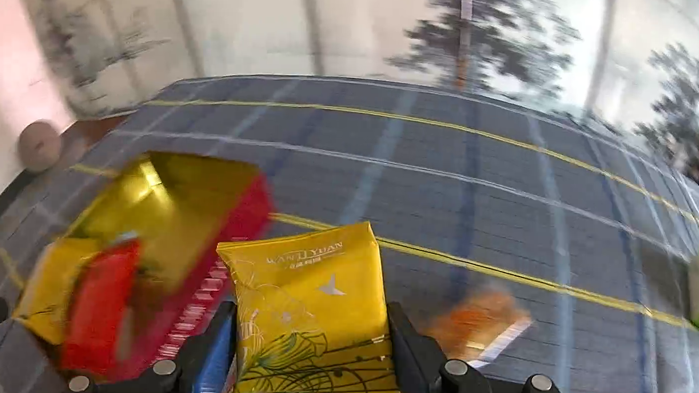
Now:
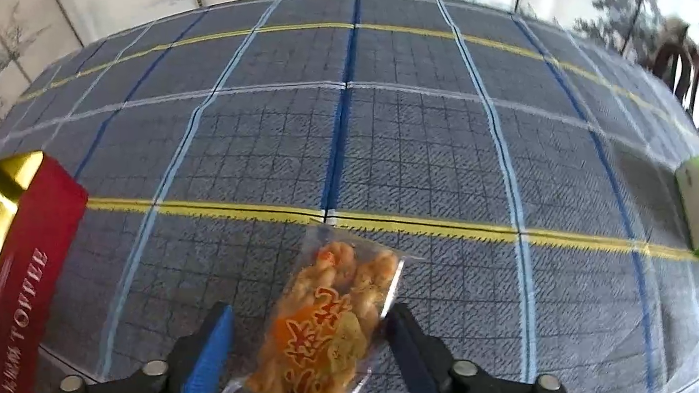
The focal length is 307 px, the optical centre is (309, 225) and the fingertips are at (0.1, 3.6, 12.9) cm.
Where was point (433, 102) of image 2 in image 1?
[521, 200]
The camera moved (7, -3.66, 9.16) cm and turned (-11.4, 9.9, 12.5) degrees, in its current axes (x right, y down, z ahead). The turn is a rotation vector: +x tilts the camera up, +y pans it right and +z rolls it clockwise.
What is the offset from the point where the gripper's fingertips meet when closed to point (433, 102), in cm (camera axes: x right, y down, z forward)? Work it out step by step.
In image 1: (521, 200)
Lens distortion: too large to triangulate
Estimated depth ≈ 18.4 cm
Right of the camera ≈ 8.4 cm
Down from the camera ≈ -8.4 cm
Offset = (right, down, depth) - fingertips = (8.4, -8.4, 18.4) - (0.1, 3.6, 12.9) = (8.3, -12.0, 5.5) cm
If I closed now, would that point be between the fingertips? no
